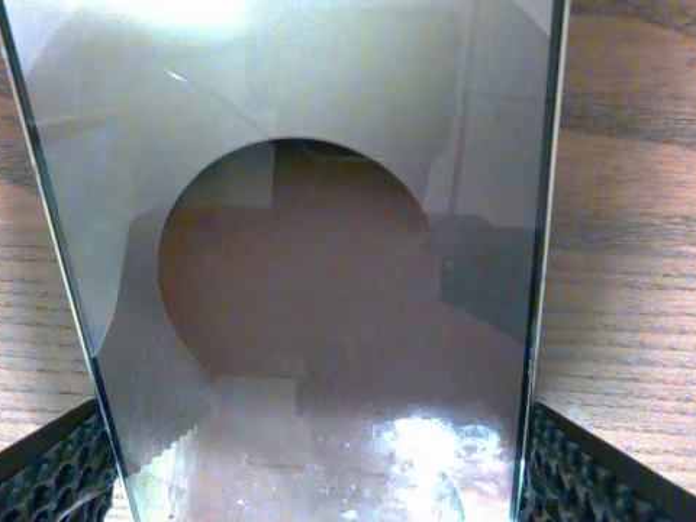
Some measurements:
> Report the point-to-point distance between the point at (695, 55) and the point at (553, 109). Measure in meters. Leave out the unit.
0.023
> distance from camera to the point at (99, 232) (meters)? Leave out the unit.
0.078
> For this image, is the point at (553, 109) less than 0.14 m away from the camera? (Y/N)
Y
> Need depth of the point at (344, 263) from the camera. Measure in meters. Leave out the unit.
0.082
> Distance from camera to the point at (421, 112): does it exceed 0.15 m? (Y/N)
N
